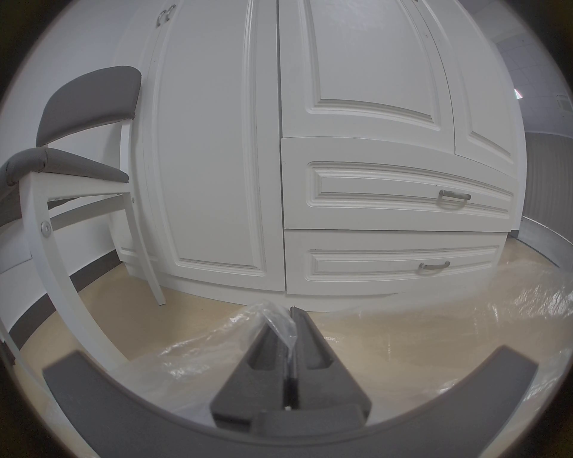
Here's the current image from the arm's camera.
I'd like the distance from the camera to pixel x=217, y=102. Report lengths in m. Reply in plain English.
In camera coordinates, pixel x=217, y=102 has a depth of 0.255 metres.
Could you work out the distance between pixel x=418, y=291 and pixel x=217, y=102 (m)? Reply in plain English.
The direct distance between pixel x=418, y=291 and pixel x=217, y=102 works out to 0.697 metres.
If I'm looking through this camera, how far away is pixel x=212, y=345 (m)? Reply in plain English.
The estimated depth of pixel x=212, y=345 from the camera is 0.299 metres.
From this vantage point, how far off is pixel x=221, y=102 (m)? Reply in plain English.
Pixel x=221, y=102 sits 0.254 metres from the camera.
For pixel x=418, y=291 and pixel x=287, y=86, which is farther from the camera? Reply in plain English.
Out of pixel x=418, y=291 and pixel x=287, y=86, the one further from the camera is pixel x=418, y=291.
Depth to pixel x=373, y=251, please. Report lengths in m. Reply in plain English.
The distance between the lens and pixel x=373, y=251 is 0.322 metres.
